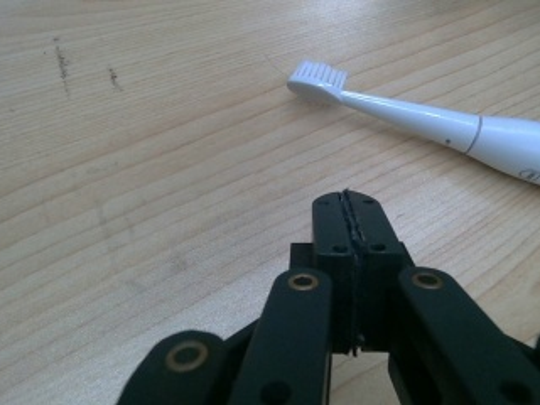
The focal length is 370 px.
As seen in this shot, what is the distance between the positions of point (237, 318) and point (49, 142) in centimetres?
11.1

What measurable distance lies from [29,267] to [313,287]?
0.386 feet

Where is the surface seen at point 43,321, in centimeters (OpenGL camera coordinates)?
(-7.6, -4.0, -13.1)

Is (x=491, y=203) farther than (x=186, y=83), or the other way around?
(x=186, y=83)

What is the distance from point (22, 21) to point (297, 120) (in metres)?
0.155

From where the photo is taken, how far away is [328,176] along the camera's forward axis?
15.2 cm

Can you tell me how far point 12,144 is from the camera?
165 mm

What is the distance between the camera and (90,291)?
0.442 feet

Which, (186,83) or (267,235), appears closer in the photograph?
(267,235)

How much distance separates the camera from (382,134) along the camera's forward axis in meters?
0.160

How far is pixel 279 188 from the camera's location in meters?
0.150

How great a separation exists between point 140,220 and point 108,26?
116 millimetres

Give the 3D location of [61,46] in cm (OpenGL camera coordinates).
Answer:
(-10.3, 7.8, -19.2)

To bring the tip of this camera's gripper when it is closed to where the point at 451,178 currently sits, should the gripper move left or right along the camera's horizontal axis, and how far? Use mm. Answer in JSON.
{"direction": "right", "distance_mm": 57}

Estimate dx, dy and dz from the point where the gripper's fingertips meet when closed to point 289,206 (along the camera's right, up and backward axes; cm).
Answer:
(-1.2, 0.6, -3.4)

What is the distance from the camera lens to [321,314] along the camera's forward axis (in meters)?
0.063

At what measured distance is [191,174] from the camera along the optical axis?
0.508 ft

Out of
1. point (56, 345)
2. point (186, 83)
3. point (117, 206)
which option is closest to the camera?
point (56, 345)

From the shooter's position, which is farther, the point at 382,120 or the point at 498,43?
the point at 498,43

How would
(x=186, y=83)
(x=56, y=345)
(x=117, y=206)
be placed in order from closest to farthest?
(x=56, y=345) < (x=117, y=206) < (x=186, y=83)

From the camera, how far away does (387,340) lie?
78mm

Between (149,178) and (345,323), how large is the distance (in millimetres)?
107

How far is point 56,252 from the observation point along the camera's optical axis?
14.2cm

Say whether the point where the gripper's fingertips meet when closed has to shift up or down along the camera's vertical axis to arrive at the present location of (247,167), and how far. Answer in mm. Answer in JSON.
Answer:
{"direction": "up", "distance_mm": 22}

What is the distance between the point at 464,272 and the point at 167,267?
0.361 ft

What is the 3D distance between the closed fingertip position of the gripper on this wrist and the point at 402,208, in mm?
46

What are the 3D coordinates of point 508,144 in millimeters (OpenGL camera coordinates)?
(95, 23, -137)
